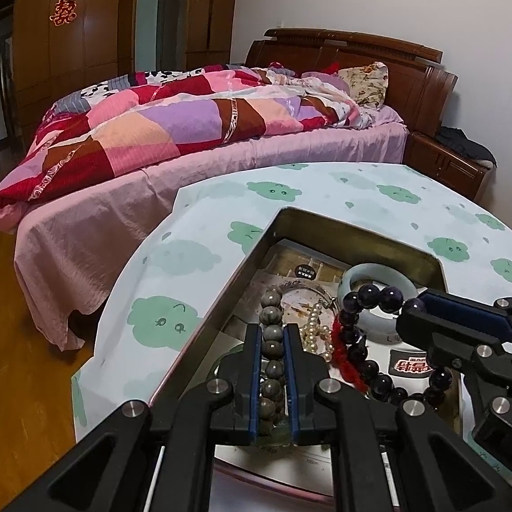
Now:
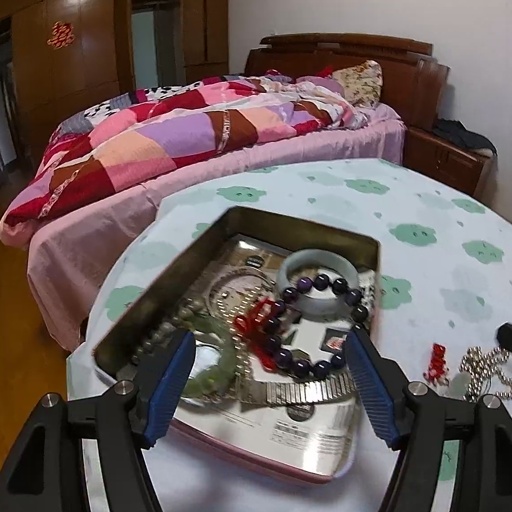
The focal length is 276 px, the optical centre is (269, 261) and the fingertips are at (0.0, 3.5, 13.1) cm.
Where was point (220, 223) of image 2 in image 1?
[272, 226]
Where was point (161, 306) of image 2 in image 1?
[214, 327]
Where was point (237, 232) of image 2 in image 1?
[284, 237]
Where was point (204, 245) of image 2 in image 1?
[258, 251]
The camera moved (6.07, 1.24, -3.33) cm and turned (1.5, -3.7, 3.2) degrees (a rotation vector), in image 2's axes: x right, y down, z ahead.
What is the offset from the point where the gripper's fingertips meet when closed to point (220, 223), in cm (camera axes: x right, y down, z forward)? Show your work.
In image 1: (272, 226)
Lens distortion: small
With the camera's turn undone = (272, 226) rotated by (-1.5, 3.7, -3.2) degrees = (288, 233)
Parallax in x = 288 - 220 = 68 px
Pixels from centre = 288 - 269 = 19 px
Depth = (focal length · move right - pixels from centre · move ahead) / parallax = (276 · 6.07 - 19 · (-3.33)) / 68 = (1675.32 - (-63.27)) / 68 = 1738.59 / 68 = 25.6 cm
Right of the camera = (x - centre x) · depth / focal length = (220 - 269) · 25.6 / 276 = -4.5 cm
Down from the camera = (y - centre y) · depth / focal length = (223 - 261) · 25.6 / 276 = -3.5 cm
Offset = (right, down, depth) - fingertips = (-4.5, -3.5, 25.6) - (0.0, 3.5, 13.1) = (-4.5, -7.0, 12.5) cm
Would closing now pinch that exact spot? no
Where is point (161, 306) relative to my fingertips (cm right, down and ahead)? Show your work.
In image 1: (214, 327)
Lens distortion: too large to triangulate
Depth by eye ≈ 19.3 cm
Right of the camera ≈ -8.0 cm
Down from the camera ≈ 3.4 cm
Offset = (right, down, depth) - fingertips = (-8.0, 3.4, 19.3) - (0.0, 3.5, 13.1) = (-8.0, -0.1, 6.2) cm
Would closing now pinch that exact spot? no
